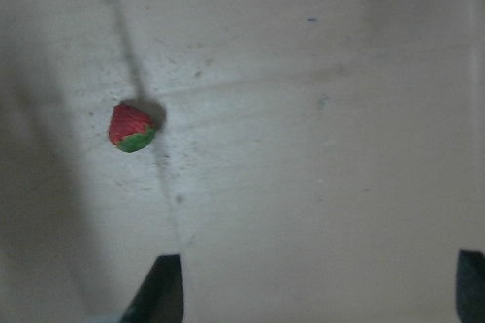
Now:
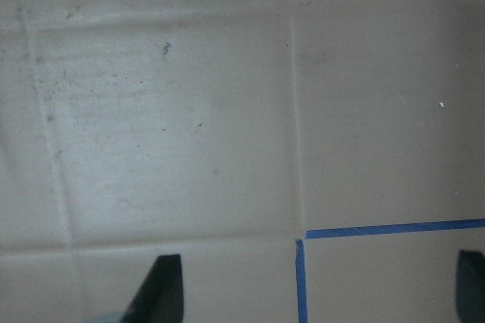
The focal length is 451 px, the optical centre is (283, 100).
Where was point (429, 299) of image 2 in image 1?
out of view
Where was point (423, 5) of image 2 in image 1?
out of view
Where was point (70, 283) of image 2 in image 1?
out of view
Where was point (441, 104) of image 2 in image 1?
out of view
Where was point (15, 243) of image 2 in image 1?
out of view
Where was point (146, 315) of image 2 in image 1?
on the gripper
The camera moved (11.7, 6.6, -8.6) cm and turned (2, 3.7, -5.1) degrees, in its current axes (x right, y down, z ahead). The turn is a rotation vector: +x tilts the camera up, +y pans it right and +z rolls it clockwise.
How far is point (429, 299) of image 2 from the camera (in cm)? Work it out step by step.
Same point in image 1: out of view, so can't triangulate
Depth by eye ~ 50.1 cm
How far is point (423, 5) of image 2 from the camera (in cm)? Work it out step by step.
Same point in image 1: out of view, so can't triangulate
Depth by eye ~ 42.8 cm
